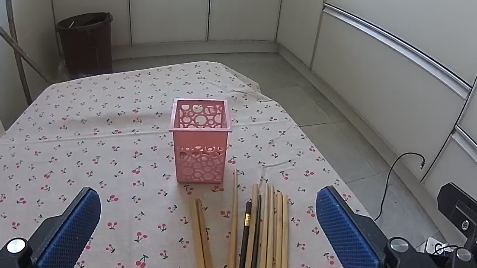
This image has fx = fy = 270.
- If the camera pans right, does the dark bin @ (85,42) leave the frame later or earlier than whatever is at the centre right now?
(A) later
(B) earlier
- B
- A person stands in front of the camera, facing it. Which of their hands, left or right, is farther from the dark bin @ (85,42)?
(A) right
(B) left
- B
